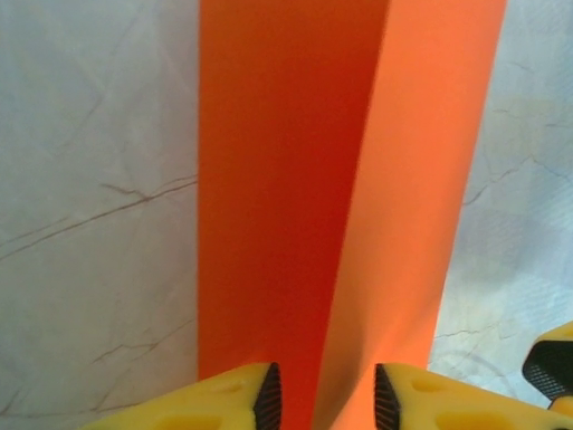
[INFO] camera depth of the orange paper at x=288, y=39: 6.5 cm.
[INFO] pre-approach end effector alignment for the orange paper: 0.6 cm to the left, 6.8 cm up.
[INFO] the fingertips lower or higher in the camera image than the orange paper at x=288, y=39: Lower.
